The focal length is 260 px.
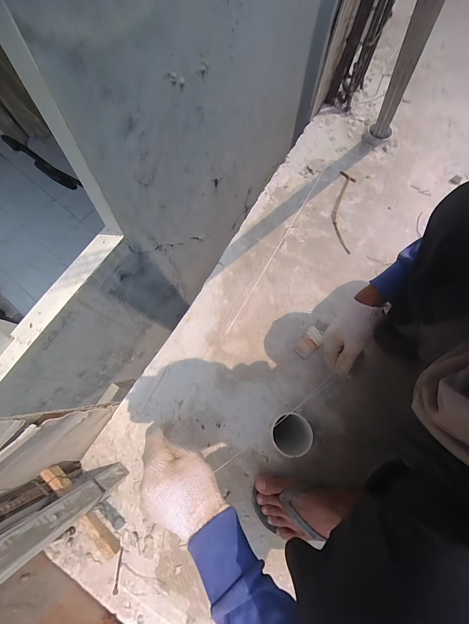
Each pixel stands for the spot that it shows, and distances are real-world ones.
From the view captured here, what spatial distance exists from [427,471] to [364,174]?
778 millimetres

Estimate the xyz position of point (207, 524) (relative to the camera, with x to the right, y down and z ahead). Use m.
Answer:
(-0.031, 0.243, 0.296)

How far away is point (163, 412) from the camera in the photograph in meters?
0.594

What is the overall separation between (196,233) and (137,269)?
2.104 feet

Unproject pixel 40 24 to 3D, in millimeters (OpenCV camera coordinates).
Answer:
(-462, -685, 618)

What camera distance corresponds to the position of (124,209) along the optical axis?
1.227m

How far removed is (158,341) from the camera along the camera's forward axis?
2304mm

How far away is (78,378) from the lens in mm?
1554

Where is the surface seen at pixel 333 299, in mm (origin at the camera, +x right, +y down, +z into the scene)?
(250, -32, 659)

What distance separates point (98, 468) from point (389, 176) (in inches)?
42.70

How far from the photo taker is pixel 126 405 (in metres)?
0.606

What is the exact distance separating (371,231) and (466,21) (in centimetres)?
81.9

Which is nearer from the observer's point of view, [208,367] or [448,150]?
[208,367]

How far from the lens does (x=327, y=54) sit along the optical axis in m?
0.726

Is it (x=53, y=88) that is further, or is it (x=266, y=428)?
(x=53, y=88)

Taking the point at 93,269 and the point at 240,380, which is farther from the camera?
the point at 93,269

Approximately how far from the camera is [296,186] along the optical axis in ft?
2.527

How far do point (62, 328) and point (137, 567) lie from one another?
42.60 inches

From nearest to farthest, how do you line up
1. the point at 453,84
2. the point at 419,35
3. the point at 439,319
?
1. the point at 439,319
2. the point at 419,35
3. the point at 453,84

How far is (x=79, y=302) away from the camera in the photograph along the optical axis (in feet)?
4.240

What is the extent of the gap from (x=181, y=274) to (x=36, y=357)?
116.2cm

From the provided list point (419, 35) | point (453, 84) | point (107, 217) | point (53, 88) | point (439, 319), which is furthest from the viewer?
point (107, 217)

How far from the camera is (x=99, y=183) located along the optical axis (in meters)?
1.047
